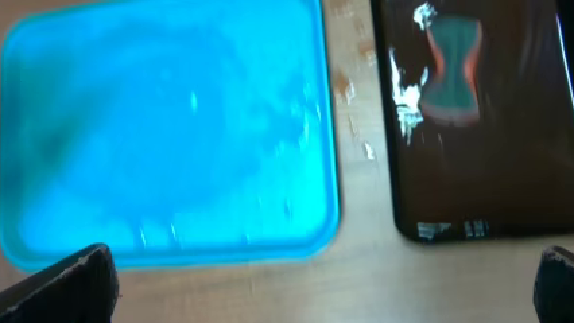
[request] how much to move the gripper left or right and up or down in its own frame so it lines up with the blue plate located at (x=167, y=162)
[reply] You'd move 17.6cm left and 18.5cm down.
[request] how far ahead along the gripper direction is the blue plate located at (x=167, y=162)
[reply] The blue plate located at (x=167, y=162): 34.5cm.
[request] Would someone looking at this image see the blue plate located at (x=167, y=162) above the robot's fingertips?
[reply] Yes.
